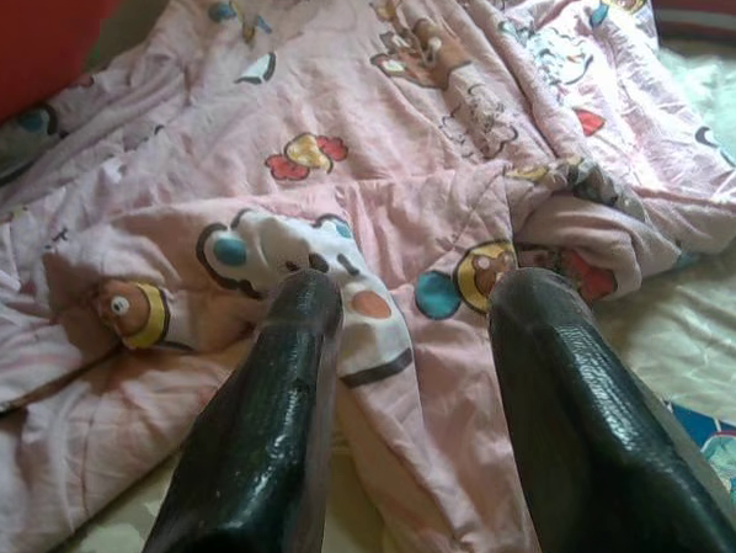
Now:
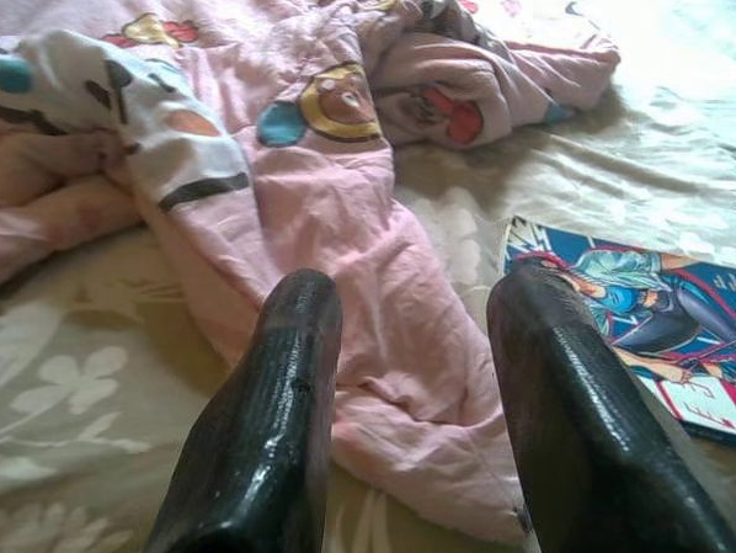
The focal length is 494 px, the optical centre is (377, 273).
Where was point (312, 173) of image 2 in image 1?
[465, 348]
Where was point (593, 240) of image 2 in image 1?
[720, 424]
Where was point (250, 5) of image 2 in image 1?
[390, 116]
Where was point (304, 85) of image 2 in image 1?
[460, 257]
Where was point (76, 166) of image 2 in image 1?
hidden
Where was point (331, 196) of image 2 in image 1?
[485, 381]
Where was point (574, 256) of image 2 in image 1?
[700, 438]
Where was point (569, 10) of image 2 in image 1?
[700, 137]
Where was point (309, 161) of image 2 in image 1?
[463, 336]
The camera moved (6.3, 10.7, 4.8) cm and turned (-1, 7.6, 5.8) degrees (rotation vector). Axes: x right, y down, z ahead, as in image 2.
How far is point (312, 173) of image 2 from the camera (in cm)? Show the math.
In image 1: (465, 348)
Lens distortion: small
With the camera's turn undone = (465, 348) rotated by (1, -7.6, -5.8) degrees = (405, 332)
Disparity in y = 332 − 173 = 159 px
Pixels from centre = 332 − 273 = 59 px
Depth = (focal length × move down − pixels from centre × move ahead) ÷ disparity = (494 × 10.7 − 59 × 4.8) ÷ 159 = (5285.8 − 283.2) ÷ 159 = 5002.6 ÷ 159 = 31.5 cm
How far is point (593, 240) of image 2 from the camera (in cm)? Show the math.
In image 1: (720, 424)
Lens distortion: small
With the camera's turn undone = (720, 424) rotated by (1, -7.6, -5.8) degrees = (641, 374)
Disparity in y = 374 − 240 = 134 px
Pixels from centre = 374 − 273 = 101 px
Depth = (focal length × move down − pixels from centre × move ahead) ÷ disparity = (494 × 10.7 − 101 × 4.8) ÷ 134 = (5285.8 − 484.8) ÷ 134 = 4801 ÷ 134 = 35.8 cm
